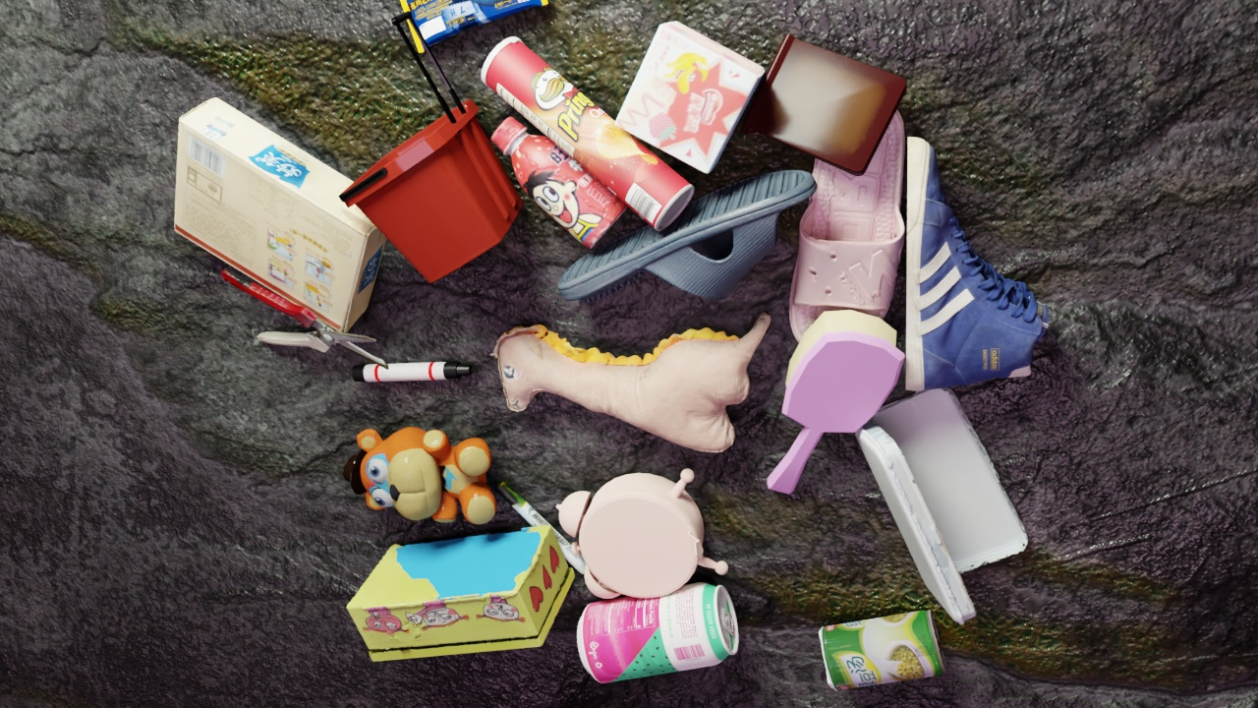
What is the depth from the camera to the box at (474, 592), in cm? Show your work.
Opposite edges: (347, 610), (573, 580)
True size parallel to the image plane ~ 25.5 cm
Size in pixels = sqrt((573 - 347)**2 + (610 - 580)**2) = 228 px
Focal length ~ 900 px
Depth = focal length * true size / size in pixels = 900 * 25.5 / 228 = 100.7 cm
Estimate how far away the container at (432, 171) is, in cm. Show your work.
Opposite edges: (392, 22), (520, 203)
True size parallel to the image plane ~ 20.2 cm
Size in pixels = sqrt((520 - 392)**2 + (203 - 22)**2) = 222 px
Depth = focal length * true size / size in pixels = 900 * 20.2 / 222 = 81.9 cm
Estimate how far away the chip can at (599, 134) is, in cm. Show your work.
Opposite edges: (489, 52), (681, 213)
True size parallel to the image plane ~ 22.4 cm
Size in pixels = sqrt((681 - 489)**2 + (213 - 52)**2) = 251 px
Depth = focal length * true size / size in pixels = 900 * 22.4 / 251 = 80.3 cm
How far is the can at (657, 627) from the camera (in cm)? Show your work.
Opposite edges: (576, 644), (736, 617)
True size parallel to the image plane ~ 18.0 cm
Size in pixels = sqrt((736 - 576)**2 + (644 - 617)**2) = 162 px
Depth = focal length * true size / size in pixels = 900 * 18.0 / 162 = 100.0 cm
